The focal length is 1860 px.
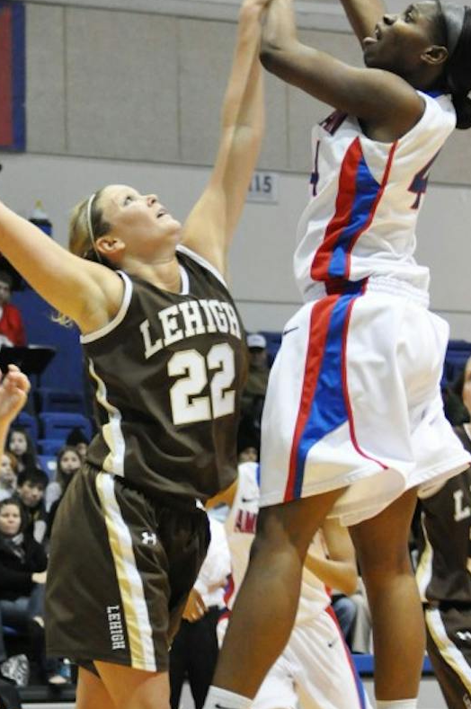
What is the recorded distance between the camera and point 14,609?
38.5 feet

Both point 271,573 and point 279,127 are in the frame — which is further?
point 279,127

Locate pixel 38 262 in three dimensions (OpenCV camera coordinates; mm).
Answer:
(-471, -219, 4437)

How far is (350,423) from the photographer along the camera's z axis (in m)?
4.33

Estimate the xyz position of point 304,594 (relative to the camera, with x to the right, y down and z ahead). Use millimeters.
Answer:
(286, 1000, 7782)

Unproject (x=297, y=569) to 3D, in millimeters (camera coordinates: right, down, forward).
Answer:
(147, 505, 4389)

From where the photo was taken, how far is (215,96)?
19.1 metres

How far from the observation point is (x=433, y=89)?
184 inches

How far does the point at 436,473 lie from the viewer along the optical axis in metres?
4.57

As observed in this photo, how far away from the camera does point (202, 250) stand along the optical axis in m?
4.87

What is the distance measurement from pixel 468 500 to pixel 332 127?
2.10m

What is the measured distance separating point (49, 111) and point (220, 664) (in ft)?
47.0

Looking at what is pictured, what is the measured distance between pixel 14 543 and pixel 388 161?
26.5 feet

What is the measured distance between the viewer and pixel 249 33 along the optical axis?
4.71 meters

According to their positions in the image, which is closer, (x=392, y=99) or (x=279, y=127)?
(x=392, y=99)

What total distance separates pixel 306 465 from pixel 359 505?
0.64 feet

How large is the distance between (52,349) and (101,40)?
4.25 m

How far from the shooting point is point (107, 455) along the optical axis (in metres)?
4.55

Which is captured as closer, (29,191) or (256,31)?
(256,31)

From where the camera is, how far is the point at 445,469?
4588 mm

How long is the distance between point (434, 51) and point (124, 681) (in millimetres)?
1703
